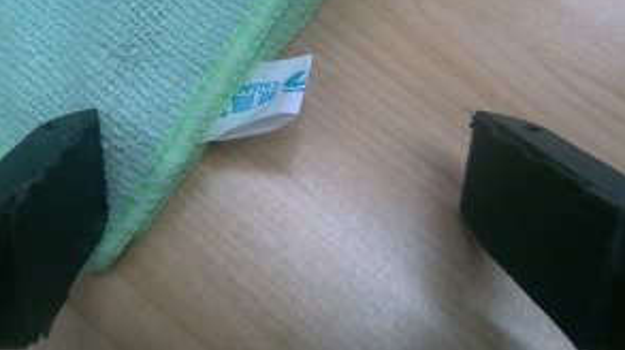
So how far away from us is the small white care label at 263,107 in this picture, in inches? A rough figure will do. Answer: The depth is 3 inches.
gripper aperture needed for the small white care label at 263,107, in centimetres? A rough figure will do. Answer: Close to 1 centimetre.
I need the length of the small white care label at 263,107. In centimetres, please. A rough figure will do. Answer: About 2 centimetres, I think.
